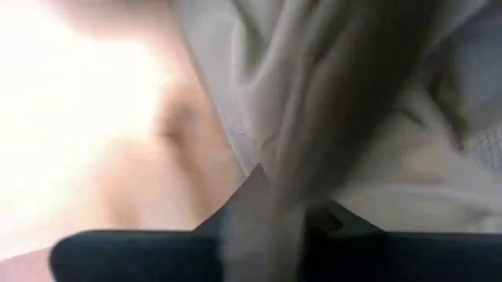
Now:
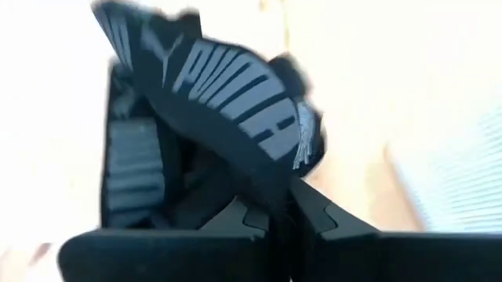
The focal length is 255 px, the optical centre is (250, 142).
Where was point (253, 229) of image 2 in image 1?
on the gripper
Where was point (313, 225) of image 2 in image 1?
on the gripper
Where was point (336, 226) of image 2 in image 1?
on the gripper
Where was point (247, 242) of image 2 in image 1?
on the gripper
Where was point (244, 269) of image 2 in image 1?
on the gripper
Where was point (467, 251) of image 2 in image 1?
on the gripper
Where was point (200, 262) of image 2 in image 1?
on the gripper
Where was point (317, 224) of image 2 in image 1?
on the gripper
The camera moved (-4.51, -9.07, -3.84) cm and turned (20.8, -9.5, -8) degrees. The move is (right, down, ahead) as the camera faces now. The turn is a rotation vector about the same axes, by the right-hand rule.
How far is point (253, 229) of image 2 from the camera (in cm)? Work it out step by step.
Match in image 1: it moves with the camera, so can't triangulate
Estimated depth ≈ 5.8 cm
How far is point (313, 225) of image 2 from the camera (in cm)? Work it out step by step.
Match in image 1: it moves with the camera, so can't triangulate
Estimated depth ≈ 6.2 cm
